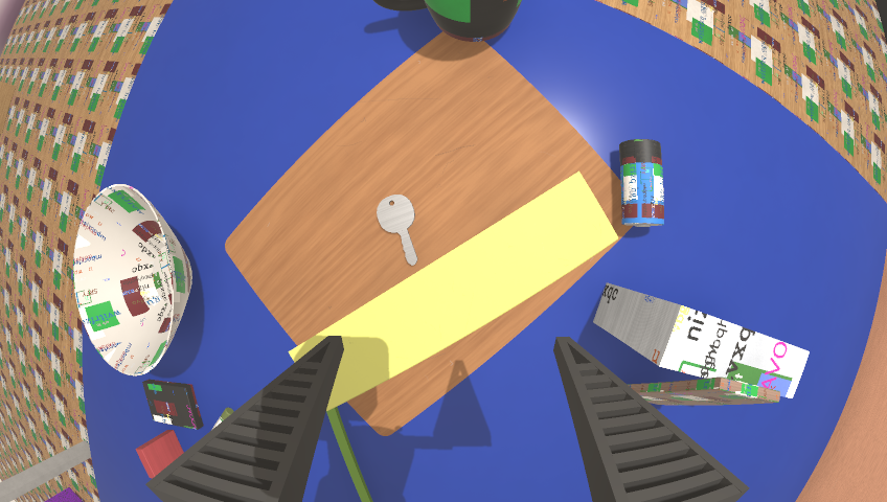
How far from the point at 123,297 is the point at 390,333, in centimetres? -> 30.5
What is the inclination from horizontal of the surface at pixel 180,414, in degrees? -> 0
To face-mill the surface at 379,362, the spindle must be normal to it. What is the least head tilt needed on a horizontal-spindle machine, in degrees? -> 90
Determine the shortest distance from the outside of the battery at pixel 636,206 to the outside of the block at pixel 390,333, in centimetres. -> 4.4
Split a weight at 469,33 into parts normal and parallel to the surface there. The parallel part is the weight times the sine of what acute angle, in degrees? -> 81
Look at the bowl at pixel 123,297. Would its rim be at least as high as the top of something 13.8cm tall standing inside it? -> No.
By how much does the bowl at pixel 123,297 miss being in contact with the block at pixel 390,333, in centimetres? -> 11.6
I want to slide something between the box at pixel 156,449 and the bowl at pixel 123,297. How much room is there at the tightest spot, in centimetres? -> 10.2
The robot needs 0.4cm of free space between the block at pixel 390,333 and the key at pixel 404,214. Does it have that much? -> Yes.
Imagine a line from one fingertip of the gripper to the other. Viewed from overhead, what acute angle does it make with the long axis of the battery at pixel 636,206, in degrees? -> 89
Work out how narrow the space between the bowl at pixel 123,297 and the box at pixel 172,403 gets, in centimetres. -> 6.0
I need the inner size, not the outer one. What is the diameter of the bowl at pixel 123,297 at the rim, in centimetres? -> 15.6
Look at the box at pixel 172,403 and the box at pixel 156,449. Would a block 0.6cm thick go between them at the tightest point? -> Yes.
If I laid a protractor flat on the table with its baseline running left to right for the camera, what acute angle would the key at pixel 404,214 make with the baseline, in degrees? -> 70
